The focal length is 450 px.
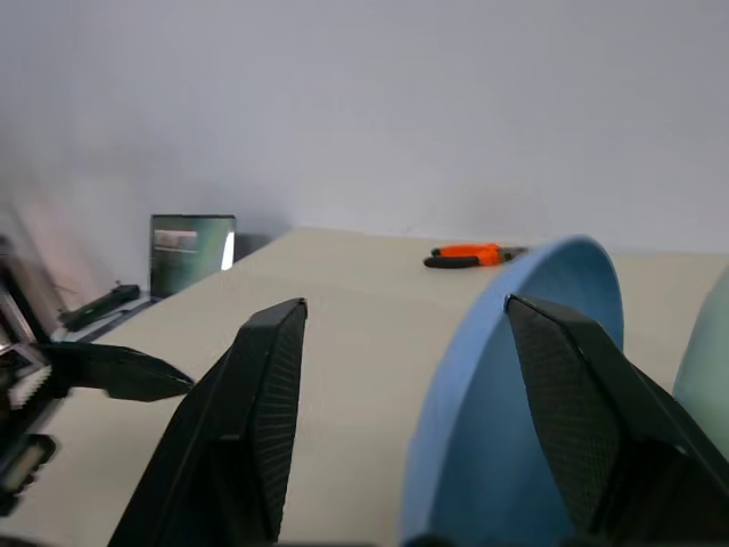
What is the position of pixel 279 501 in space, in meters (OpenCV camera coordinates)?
(-0.013, 0.037, 0.073)

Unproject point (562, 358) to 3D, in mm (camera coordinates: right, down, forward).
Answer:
(35, 14, 77)

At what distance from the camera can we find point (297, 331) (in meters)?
0.092

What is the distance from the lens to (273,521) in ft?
0.231

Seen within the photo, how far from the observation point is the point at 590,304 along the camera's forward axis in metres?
0.163

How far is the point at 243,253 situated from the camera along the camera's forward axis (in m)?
1.012

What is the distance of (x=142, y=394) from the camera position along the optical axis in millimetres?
224

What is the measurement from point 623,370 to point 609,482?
0.054 ft

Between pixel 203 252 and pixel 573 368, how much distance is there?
3.101 feet

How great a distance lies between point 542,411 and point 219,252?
0.892 m

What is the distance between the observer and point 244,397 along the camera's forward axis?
6.6cm

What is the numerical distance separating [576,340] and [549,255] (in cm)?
7.8

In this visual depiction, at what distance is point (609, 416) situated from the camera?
0.064 metres

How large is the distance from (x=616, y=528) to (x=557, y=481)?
13 millimetres

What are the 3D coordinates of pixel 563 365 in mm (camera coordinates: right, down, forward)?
(35, 15, 77)

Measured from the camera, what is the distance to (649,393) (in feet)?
0.215

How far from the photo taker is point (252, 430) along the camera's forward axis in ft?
0.205
